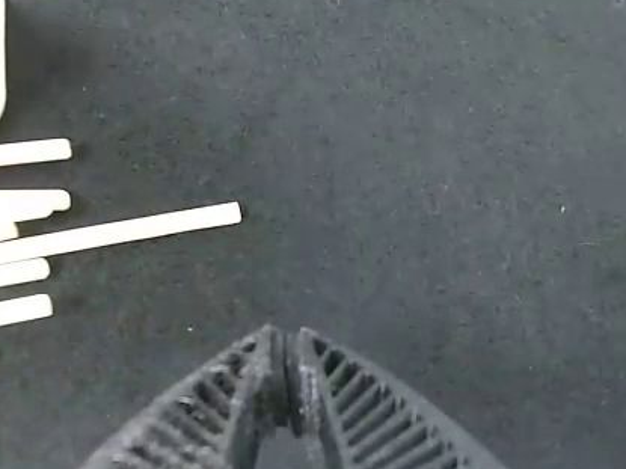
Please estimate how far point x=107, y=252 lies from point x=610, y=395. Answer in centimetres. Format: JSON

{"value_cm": 14.0}

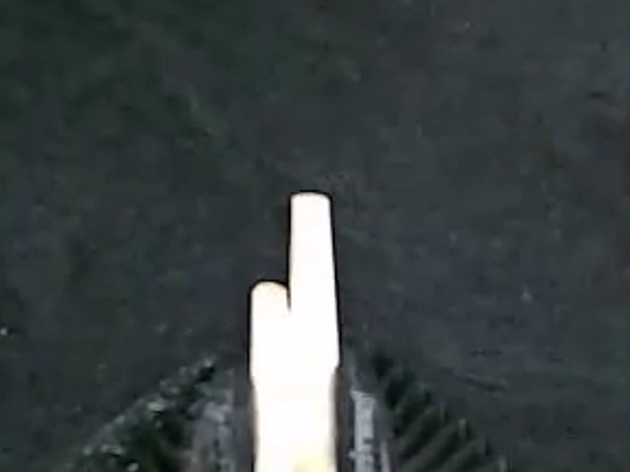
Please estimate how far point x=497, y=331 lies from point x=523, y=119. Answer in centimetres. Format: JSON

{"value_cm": 2.6}

